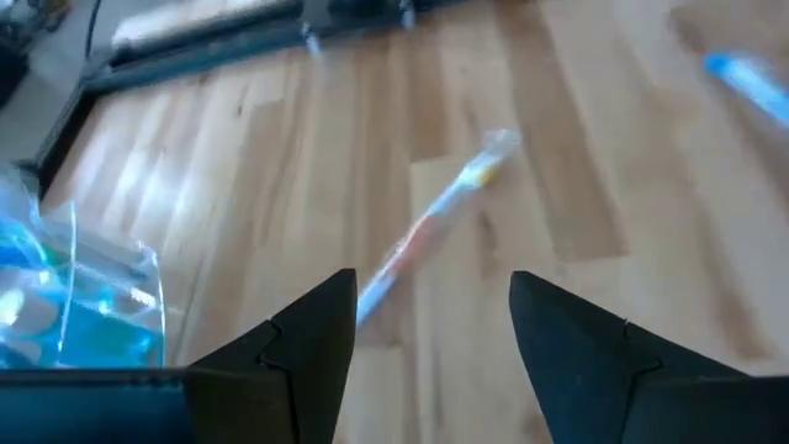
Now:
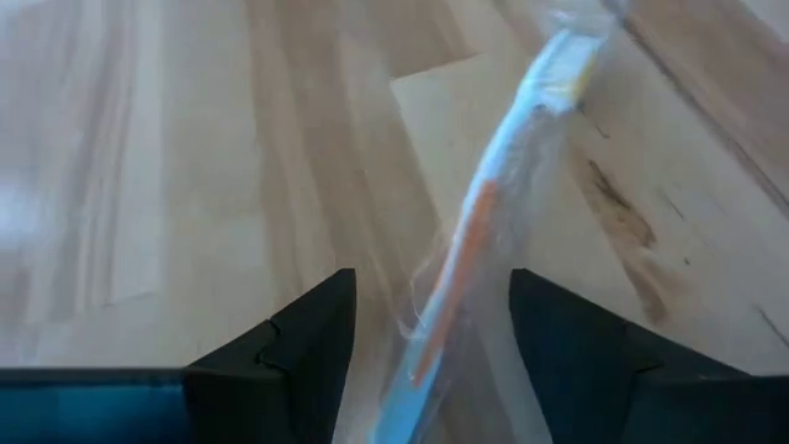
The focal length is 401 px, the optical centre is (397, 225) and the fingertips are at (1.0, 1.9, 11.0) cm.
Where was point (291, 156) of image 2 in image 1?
[360, 195]
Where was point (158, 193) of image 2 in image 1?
[305, 203]
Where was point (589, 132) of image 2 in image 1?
[489, 197]
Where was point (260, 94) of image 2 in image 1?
[354, 164]
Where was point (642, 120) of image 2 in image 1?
[513, 196]
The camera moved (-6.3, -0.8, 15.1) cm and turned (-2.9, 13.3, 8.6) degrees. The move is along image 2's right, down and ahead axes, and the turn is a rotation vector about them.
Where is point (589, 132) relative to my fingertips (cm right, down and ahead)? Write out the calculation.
Same point in image 1: (489, 197)
Lens distortion: small
Corrected for the turn = (489, 197) rotated by (2.9, -13.3, -8.6) degrees = (388, 171)
Parallax in x = 388 - 589 = -201 px
Pixels from centre = 388 - 397 = -9 px
Depth = (focal length * move right - pixels from centre * move ahead) / parallax = (401 * (-6.3) - (-9) * 15.1) / (-201) = (-2526.3 - (-135.9)) / (-201) = -2390.4 / (-201) = 11.9 cm
Right of the camera = (x - centre x) * depth / focal length = (589 - 397) * 11.9 / 401 = 5.7 cm
Down from the camera = (y - centre y) * depth / focal length = (132 - 225) * 11.9 / 401 = -2.8 cm
Offset = (right, down, depth) - fingertips = (5.7, -2.8, 11.9) - (1.0, 1.9, 11.0) = (4.7, -4.7, 0.9) cm
If I closed now, would that point be between the fingertips? no
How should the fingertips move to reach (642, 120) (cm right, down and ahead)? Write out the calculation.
Same point in image 1: (513, 196)
Lens distortion: small
Corrected for the turn = (513, 196) rotated by (2.9, -13.3, -8.6) degrees = (411, 167)
Parallax in x = 411 - 642 = -231 px
Pixels from centre = 411 - 397 = 14 px
Depth = (focal length * move right - pixels from centre * move ahead) / parallax = (401 * (-6.3) - 14 * 15.1) / (-231) = (-2526.3 - 211.4) / (-231) = -2737.7 / (-231) = 11.9 cm
Right of the camera ≈ 7.4 cm
Down from the camera ≈ -3.2 cm
Offset = (right, down, depth) - fingertips = (7.4, -3.2, 11.9) - (1.0, 1.9, 11.0) = (6.4, -5.1, 0.9) cm
If I closed now, would that point be between the fingertips? no
